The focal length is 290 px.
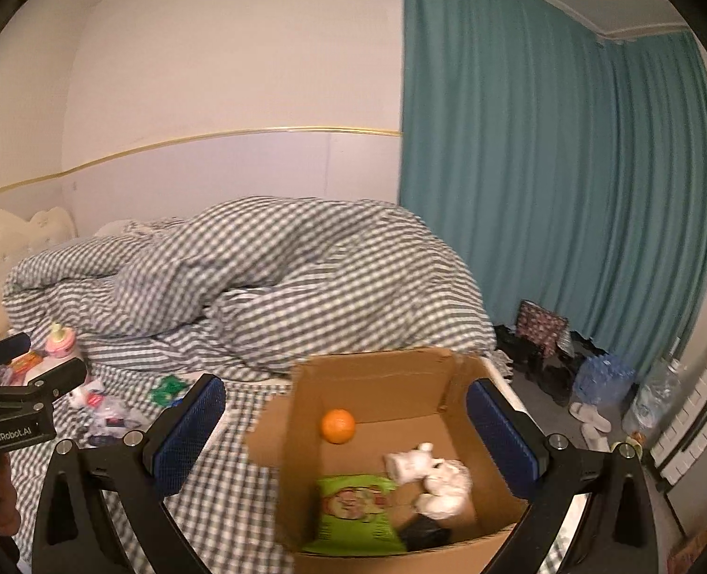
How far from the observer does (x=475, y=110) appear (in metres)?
1.174

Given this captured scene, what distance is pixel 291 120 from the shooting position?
3.700ft

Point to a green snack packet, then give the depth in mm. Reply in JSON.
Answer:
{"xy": [354, 514], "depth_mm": 254}

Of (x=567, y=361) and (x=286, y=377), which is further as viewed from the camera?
(x=567, y=361)

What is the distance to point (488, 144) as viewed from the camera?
4.150 ft

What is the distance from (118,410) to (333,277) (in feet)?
1.607

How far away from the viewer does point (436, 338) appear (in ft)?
1.704

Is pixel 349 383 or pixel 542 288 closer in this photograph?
pixel 349 383

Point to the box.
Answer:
[394,452]

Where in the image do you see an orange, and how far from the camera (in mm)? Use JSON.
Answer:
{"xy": [338, 425], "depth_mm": 396}

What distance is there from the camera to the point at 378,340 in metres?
0.520

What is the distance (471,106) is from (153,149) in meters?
1.619

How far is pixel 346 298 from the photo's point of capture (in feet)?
1.651

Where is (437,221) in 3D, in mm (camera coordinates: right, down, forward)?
(432, -339, 1420)

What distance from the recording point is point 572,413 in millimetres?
1076

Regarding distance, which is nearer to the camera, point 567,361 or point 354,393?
point 354,393

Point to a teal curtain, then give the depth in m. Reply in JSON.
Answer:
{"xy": [559, 166], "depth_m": 1.309}

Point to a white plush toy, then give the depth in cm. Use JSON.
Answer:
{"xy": [435, 478], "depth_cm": 31.4}

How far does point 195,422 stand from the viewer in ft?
0.264

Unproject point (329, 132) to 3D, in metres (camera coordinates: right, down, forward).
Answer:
(-0.103, -0.691, 1.162)

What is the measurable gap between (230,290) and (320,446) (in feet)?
1.036

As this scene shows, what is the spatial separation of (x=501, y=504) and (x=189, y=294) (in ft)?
1.937
